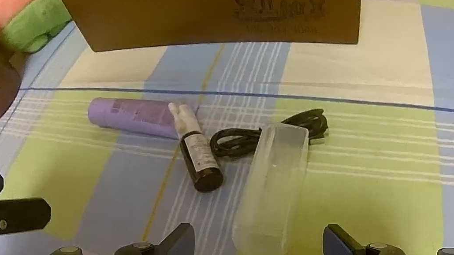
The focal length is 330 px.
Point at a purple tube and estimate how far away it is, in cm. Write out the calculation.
Position in the image: (135, 116)
Endpoints: (131, 132), (136, 99)
Size in pixels = sqrt((136 - 131)^2 + (132 - 99)^2) = 33 px
Real size: about 3.1 cm
Distance from the camera = focal length * real size / size in pixels = 330 * 3.1 / 33 = 31.0 cm
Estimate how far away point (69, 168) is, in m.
0.30
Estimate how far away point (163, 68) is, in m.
0.35
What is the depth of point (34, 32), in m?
0.40
